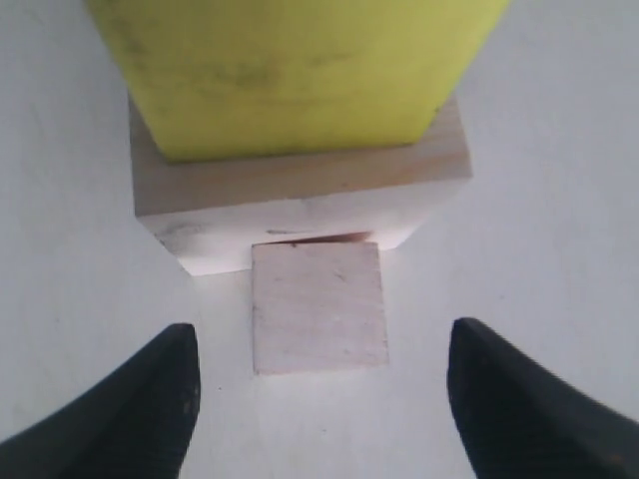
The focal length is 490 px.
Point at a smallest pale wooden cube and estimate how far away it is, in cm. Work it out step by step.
Location: (318, 303)
Edges: (253, 309), (382, 306)
Size in pixels = sqrt((382 - 253)^2 + (309 - 306)^2) = 129 px
Real size: about 3.8 cm
Distance from the camera = focal length * real size / size in pixels = 490 * 3.8 / 129 = 14.4 cm
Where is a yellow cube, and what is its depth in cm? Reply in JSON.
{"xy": [230, 77], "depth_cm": 8.3}
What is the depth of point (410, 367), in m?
0.183
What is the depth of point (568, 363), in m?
0.187
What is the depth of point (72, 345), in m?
0.177
